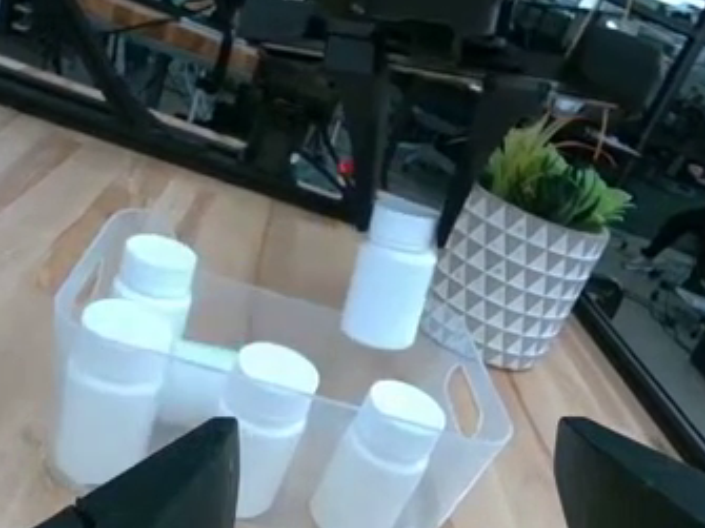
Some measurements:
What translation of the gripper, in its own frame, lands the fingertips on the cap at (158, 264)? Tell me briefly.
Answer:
Go 4.0 inches left, 1.0 inches down and 9.0 inches forward.
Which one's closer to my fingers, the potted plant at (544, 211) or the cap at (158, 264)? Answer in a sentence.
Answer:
Given the potted plant at (544, 211) and the cap at (158, 264), the closer one to the gripper is the cap.
